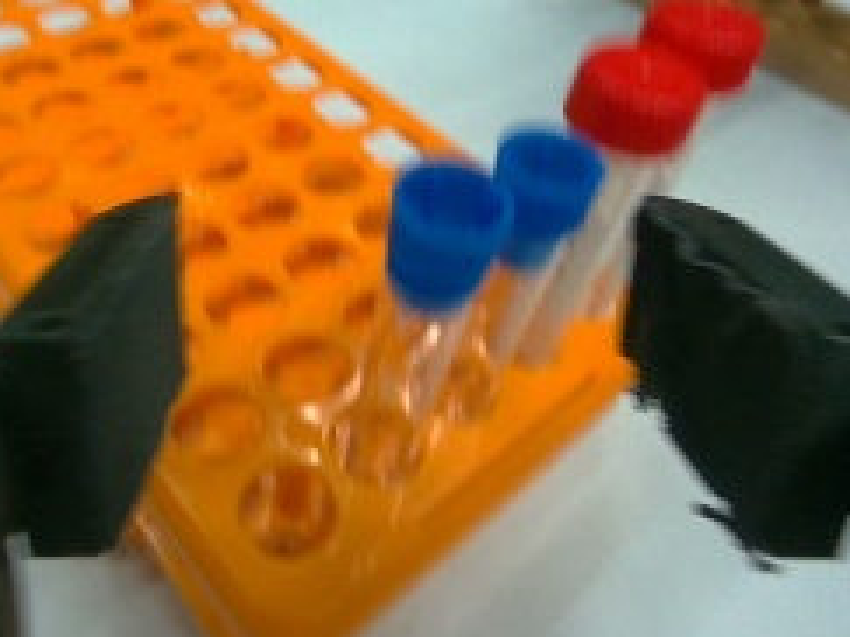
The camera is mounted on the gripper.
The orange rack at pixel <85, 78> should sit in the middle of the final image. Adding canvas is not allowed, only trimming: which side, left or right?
right

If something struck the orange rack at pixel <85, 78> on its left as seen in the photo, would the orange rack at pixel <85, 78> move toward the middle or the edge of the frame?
the middle

